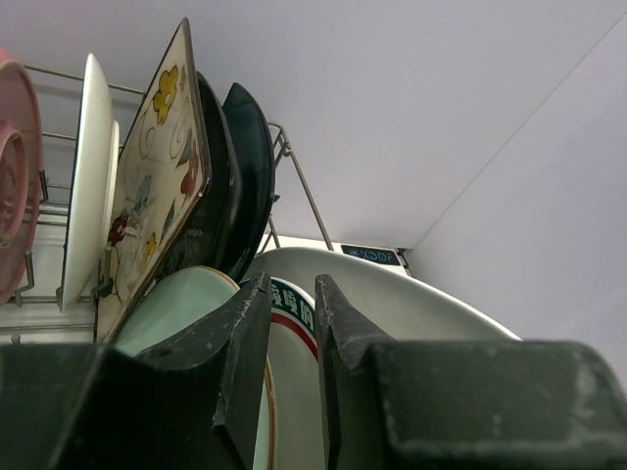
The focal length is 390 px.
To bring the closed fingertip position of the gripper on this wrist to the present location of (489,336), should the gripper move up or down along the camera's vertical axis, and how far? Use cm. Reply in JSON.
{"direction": "down", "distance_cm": 2.2}

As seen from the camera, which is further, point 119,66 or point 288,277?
point 119,66

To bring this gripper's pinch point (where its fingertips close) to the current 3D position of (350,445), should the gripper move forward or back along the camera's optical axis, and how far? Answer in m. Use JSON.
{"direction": "back", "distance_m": 0.098}

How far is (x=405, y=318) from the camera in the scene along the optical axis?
0.191m

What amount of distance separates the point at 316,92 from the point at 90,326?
0.326 metres

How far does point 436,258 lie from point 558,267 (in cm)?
19.7

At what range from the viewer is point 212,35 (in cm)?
35.1

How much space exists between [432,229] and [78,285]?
0.548 m

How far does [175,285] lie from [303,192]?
1.038 ft

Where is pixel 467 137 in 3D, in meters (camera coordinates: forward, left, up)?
(0.528, -0.223, 0.140)

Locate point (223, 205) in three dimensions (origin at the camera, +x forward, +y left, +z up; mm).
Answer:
(216, 46, 19)

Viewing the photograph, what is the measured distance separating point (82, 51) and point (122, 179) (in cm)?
11.9

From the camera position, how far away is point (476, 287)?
0.574m

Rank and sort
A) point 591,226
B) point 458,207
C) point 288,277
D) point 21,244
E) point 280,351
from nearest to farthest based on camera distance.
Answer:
point 280,351 < point 288,277 < point 21,244 < point 591,226 < point 458,207

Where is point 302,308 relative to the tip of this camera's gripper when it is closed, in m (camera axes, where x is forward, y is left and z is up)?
(0.057, -0.003, -0.021)

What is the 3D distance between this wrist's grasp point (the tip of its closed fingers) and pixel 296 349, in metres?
0.074

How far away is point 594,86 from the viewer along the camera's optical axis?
0.461 metres

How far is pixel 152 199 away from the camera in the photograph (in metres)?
0.298

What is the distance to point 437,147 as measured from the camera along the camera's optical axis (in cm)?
52.7

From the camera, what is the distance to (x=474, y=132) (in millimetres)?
523

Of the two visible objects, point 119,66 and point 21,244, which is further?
point 119,66

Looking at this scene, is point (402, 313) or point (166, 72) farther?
point (166, 72)

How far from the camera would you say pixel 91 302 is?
0.347m

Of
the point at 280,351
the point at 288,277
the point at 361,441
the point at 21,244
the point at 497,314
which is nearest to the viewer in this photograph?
the point at 361,441

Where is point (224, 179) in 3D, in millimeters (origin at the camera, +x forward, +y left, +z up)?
(214, 45, 33)

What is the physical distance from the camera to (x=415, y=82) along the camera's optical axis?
0.443 metres

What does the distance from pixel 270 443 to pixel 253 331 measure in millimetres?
86
